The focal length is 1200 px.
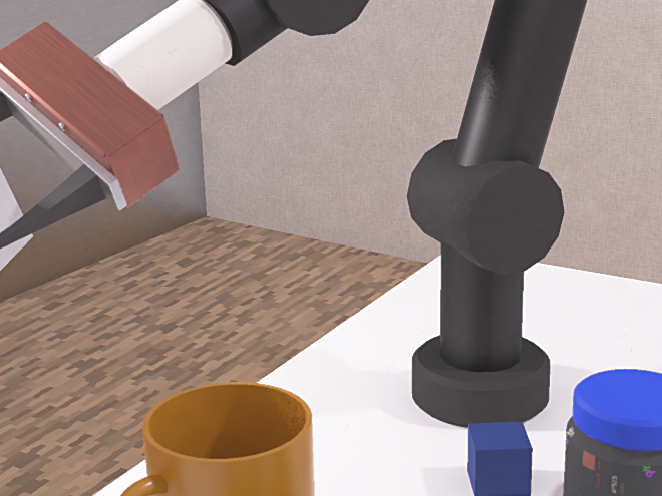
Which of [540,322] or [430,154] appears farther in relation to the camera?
[540,322]

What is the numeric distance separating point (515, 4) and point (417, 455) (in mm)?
300

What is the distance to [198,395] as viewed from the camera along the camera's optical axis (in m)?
0.668

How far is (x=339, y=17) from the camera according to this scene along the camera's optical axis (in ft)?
2.431

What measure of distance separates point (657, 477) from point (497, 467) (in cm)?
21.3

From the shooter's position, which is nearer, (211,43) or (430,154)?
(211,43)

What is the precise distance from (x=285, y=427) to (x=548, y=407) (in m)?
0.261

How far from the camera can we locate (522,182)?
0.780 meters

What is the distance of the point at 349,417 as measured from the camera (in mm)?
850

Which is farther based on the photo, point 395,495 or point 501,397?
point 501,397

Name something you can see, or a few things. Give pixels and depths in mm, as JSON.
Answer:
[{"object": "cube", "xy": [500, 460], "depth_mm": 736}, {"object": "jar", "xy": [631, 466], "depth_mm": 531}]

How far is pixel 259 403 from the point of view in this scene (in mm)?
673

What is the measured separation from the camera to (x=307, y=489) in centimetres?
62.8

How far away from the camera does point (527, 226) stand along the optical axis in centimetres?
79.3

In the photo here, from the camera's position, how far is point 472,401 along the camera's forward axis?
32.27 inches

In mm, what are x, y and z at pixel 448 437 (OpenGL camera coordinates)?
(80, -129, -820)

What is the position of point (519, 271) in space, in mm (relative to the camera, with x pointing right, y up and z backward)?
(125, -15, -801)

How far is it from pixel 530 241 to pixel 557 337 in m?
0.195
